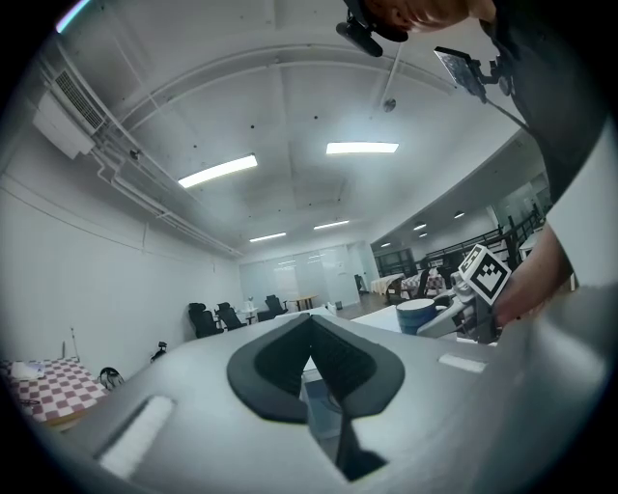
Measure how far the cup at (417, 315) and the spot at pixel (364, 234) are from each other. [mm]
6410 millimeters

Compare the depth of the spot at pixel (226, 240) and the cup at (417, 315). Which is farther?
the spot at pixel (226, 240)

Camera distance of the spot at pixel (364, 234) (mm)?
6170 millimeters

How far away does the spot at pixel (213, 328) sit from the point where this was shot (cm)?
240.1 centimeters

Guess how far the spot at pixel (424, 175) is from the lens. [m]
2.682 meters

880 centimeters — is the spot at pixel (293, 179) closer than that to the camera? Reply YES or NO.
YES

